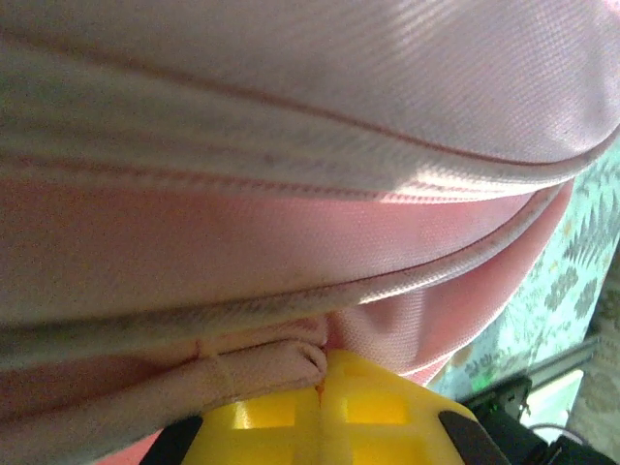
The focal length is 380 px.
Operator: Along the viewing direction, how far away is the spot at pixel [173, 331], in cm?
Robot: 6.8
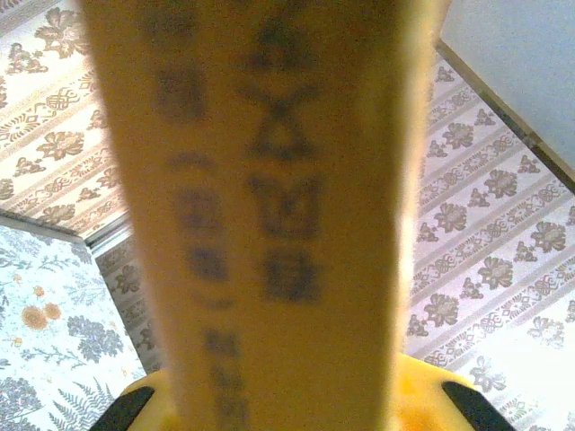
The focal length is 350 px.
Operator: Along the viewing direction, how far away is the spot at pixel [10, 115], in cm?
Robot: 46.5
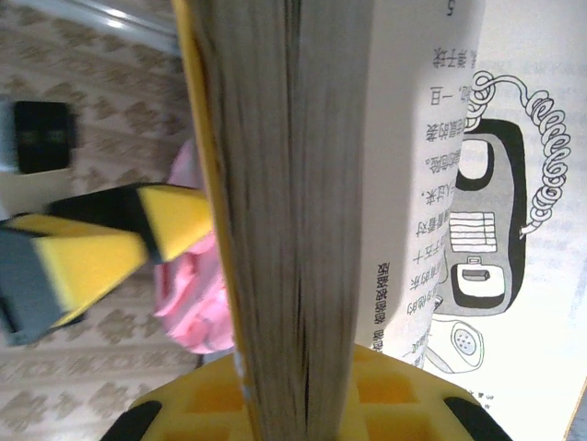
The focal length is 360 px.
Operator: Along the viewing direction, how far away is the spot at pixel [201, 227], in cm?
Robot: 24.8
